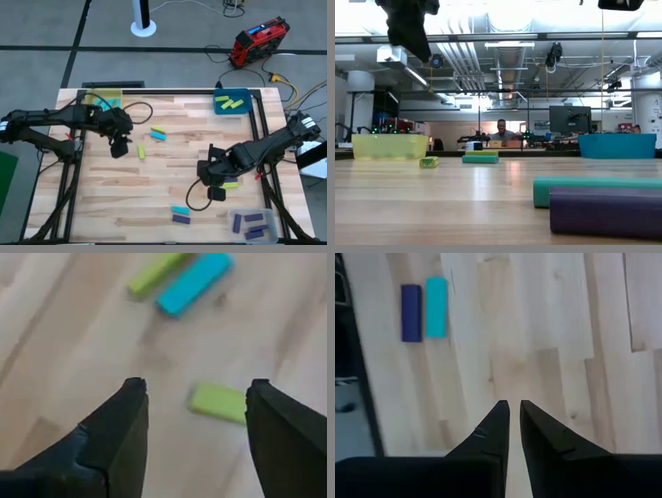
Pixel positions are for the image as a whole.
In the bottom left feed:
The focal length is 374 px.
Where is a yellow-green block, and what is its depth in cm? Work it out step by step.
Pixel: (219, 401)
Opposite edges: (214, 418), (223, 387)
Size in pixels = sqrt((223 - 214)^2 + (418 - 387)^2) = 32 px
Actual size ≈ 2.6 cm
Distance from the camera = focal length * actual size / size in pixels = 374 * 2.6 / 32 = 30.4 cm
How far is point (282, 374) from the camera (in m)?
0.32
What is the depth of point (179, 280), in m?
0.33
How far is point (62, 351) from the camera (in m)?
0.33
